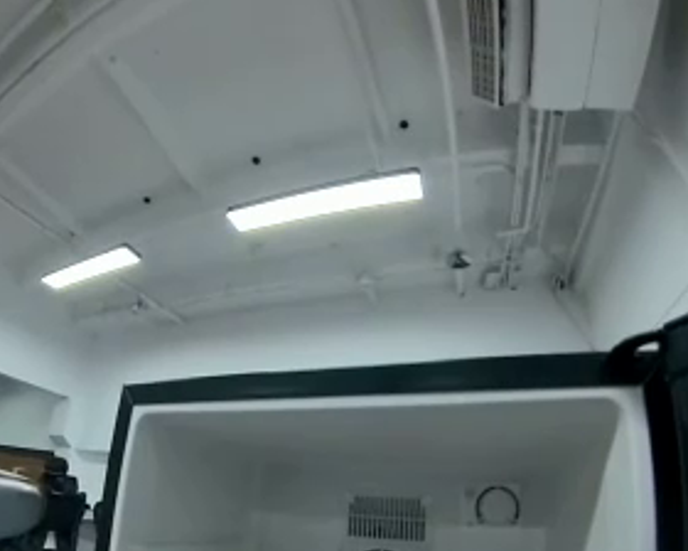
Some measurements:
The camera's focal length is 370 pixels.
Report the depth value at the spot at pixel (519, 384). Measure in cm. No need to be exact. 20cm
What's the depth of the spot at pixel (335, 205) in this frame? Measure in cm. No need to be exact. 233cm
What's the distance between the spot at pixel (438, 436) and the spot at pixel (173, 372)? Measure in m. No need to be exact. 3.94m
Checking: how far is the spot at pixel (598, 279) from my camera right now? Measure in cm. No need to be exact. 260cm
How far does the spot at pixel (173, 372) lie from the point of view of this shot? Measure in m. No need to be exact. 3.60m
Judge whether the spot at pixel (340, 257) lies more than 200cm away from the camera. yes
